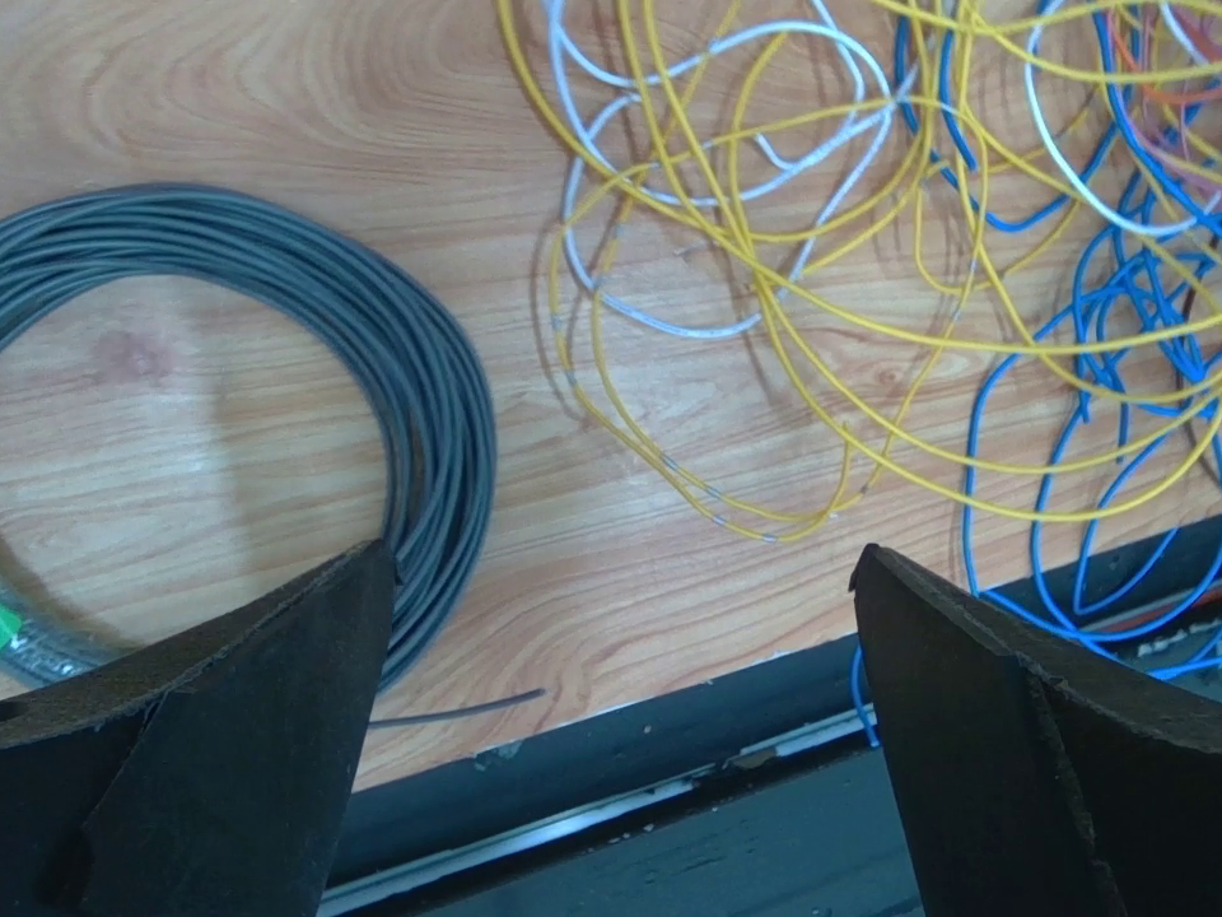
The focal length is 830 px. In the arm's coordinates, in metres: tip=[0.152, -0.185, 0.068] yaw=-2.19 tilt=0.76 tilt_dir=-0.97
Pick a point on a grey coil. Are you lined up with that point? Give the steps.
Grey coil: at (189, 231)
Going straight down, the gripper lands at: (548, 502)
Gap right in the image ≈ -0.076 m
Gap up in the image ≈ 0.061 m
Image right, in the arm's axes = (cos(yaw), sin(yaw)) = (cos(-2.19), sin(-2.19)) = (-0.580, -0.814)
Image up, in the arm's axes = (-sin(yaw), cos(yaw)) = (0.814, -0.580)
Move = gap right × image right + gap up × image up = -0.076 × (-0.580, -0.814) + 0.061 × (0.814, -0.580) = (0.094, 0.026) m
Target = tip + move = (0.152, -0.185) + (0.094, 0.026) = (0.246, -0.159) m
Length of the move = √(0.094² + 0.026²) = 0.098 m
Lined up (within 0.02 m)? 0.098 ≥ 0.02, so no
